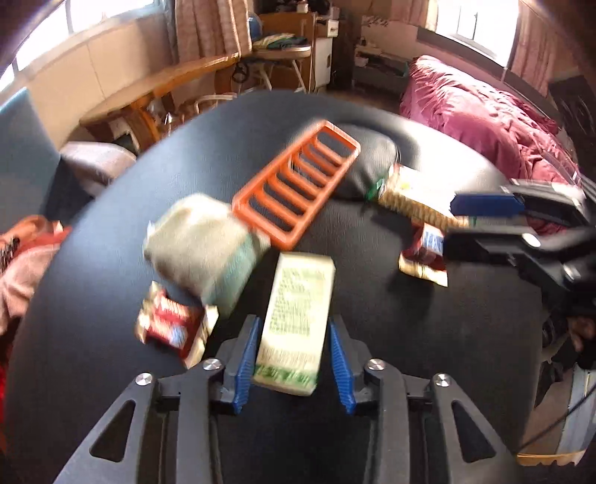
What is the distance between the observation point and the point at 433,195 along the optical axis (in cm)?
17.2

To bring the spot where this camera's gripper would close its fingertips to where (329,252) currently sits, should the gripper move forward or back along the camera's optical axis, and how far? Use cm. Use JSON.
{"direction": "forward", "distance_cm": 3.8}

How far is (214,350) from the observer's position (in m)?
0.133

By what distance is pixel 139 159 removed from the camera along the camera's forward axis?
24.9 cm

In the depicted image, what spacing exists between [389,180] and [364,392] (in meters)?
0.177

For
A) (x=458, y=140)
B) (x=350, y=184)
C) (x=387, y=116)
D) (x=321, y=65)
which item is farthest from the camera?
(x=321, y=65)

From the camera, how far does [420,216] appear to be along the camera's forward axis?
0.174m

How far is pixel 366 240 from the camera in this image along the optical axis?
0.571 feet

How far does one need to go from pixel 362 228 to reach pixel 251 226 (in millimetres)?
91

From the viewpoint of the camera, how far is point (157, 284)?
14.3 cm

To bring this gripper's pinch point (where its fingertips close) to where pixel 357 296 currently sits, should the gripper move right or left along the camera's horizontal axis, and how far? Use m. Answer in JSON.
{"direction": "right", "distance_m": 0.044}

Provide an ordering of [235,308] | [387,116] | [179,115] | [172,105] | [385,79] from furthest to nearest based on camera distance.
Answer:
[385,79], [172,105], [179,115], [387,116], [235,308]

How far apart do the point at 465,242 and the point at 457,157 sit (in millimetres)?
273

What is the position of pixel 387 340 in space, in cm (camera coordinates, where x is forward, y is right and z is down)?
(13.4, 6.1, 5.2)

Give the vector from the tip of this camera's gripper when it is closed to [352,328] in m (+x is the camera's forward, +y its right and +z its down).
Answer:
(0.009, 0.038, 0.009)

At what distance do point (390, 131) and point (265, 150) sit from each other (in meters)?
0.188

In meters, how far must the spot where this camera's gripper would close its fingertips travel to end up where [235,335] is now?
0.039

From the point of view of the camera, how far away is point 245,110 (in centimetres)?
30.6

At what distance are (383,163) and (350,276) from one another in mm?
151

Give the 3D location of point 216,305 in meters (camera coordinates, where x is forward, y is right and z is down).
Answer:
(0.131, -0.046, 0.027)

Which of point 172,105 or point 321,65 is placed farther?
point 321,65

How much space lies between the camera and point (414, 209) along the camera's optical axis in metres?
0.174

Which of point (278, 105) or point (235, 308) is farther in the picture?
point (278, 105)

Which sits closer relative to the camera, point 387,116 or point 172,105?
point 387,116

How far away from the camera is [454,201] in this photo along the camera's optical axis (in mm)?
129

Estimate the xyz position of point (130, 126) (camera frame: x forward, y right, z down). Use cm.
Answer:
(45.2, -47.4, -39.1)
